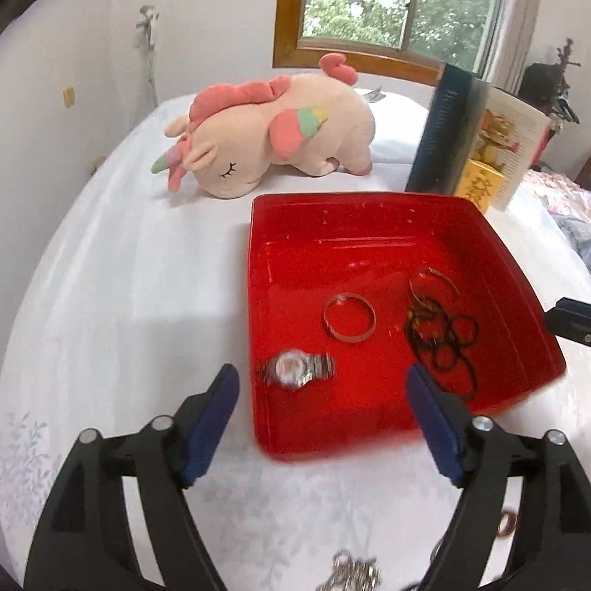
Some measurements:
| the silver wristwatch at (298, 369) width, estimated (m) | 0.030 |
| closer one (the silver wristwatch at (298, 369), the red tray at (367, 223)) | silver wristwatch |
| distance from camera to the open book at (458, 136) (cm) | 29.3 |
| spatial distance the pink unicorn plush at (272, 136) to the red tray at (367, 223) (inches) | 5.9 |
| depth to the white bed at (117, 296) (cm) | 25.0 |
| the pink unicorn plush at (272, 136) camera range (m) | 0.277 |
